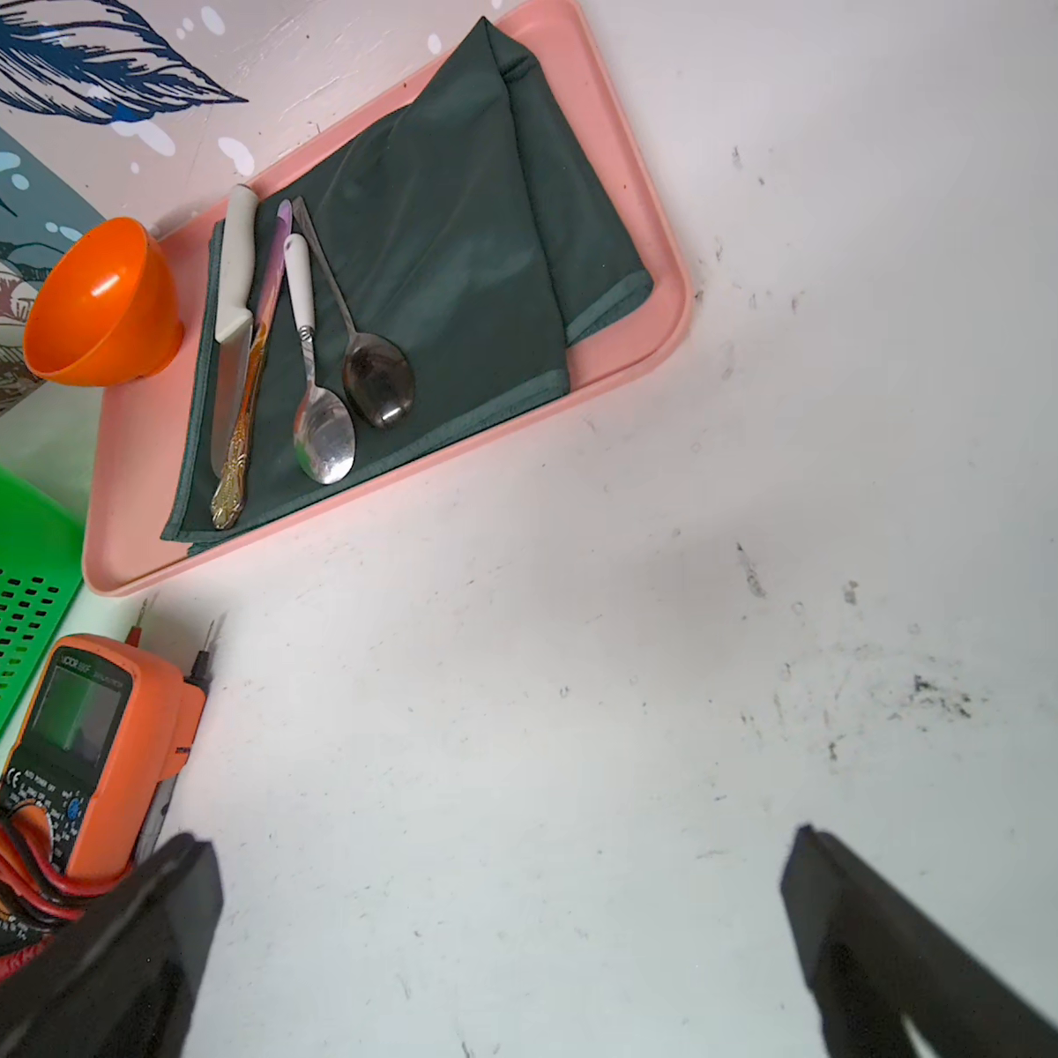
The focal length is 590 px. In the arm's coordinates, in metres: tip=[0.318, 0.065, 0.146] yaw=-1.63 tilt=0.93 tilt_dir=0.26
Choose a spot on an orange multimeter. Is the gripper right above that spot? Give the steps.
Orange multimeter: at (101, 747)
Where the gripper would land: (649, 826)
Error right in the image ≈ -0.238 m
Error up in the image ≈ 0.026 m
Image right, in the arm's axes = (cos(yaw), sin(yaw)) = (cos(-1.63), sin(-1.63)) = (-0.059, -0.998)
Image up, in the arm's axes = (-sin(yaw), cos(yaw)) = (0.998, -0.059)
Move = error right × image right + error up × image up = -0.238 × (-0.059, -0.998) + 0.026 × (0.998, -0.059) = (0.040, 0.236) m
Target = tip + move = (0.318, 0.065) + (0.040, 0.236) = (0.358, 0.301) m
Length of the move = √(0.040² + 0.236²) = 0.239 m
Lined up (within 0.02 m)? 0.239 ≥ 0.02, so no
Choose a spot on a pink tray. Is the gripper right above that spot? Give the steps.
Pink tray: at (131, 560)
Where the gripper would land: (649, 826)
Error right in the image ≈ -0.304 m
Error up in the image ≈ 0.131 m
Image right, in the arm's axes = (cos(yaw), sin(yaw)) = (cos(-1.63), sin(-1.63)) = (-0.059, -0.998)
Image up, in the arm's axes = (-sin(yaw), cos(yaw)) = (0.998, -0.059)
Move = error right × image right + error up × image up = -0.304 × (-0.059, -0.998) + 0.131 × (0.998, -0.059) = (0.149, 0.296) m
Target = tip + move = (0.318, 0.065) + (0.149, 0.296) = (0.467, 0.361) m
Length of the move = √(0.149² + 0.296²) = 0.331 m
Lined up (within 0.02 m)? 0.331 ≥ 0.02, so no
